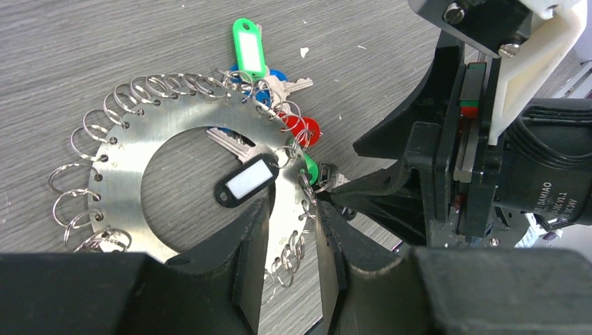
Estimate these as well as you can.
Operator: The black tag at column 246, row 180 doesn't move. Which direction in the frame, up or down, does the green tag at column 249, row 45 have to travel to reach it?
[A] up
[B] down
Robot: B
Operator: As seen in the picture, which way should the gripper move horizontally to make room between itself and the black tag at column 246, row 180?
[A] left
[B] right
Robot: B
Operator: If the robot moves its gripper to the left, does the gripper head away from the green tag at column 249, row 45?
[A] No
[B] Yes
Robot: A
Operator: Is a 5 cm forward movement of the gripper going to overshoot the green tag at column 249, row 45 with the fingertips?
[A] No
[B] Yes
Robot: A
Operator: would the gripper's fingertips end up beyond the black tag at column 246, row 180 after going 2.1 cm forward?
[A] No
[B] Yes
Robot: A
